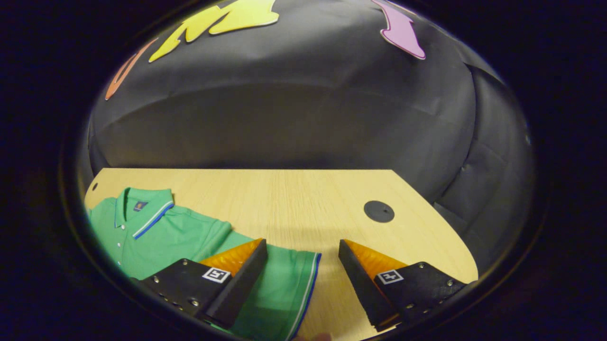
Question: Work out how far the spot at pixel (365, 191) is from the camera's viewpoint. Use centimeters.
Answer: roughly 26.8 centimeters

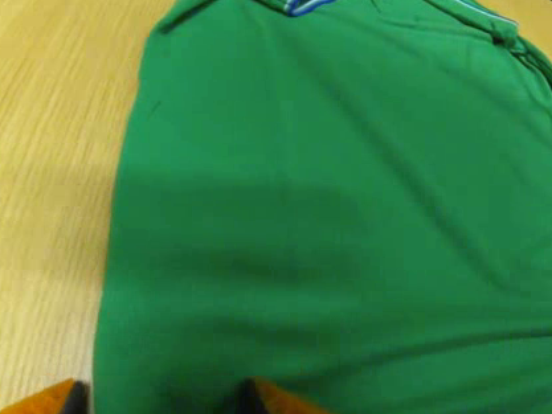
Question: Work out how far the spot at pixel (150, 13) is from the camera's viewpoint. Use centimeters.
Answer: roughly 23.9 centimeters

